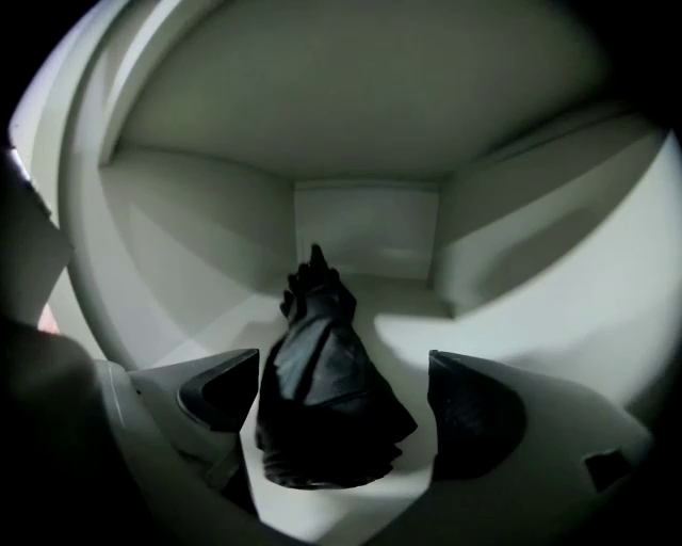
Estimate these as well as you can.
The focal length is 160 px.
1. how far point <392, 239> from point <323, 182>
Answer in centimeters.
Estimated: 19.4 centimeters.
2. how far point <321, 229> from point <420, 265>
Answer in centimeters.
Estimated: 23.4 centimeters.
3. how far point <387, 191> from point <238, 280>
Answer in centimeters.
Estimated: 31.9 centimeters.
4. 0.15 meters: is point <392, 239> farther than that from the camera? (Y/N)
Y
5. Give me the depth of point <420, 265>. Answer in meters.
The depth is 0.329 meters.
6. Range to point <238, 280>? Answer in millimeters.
Estimated at 228 millimeters.
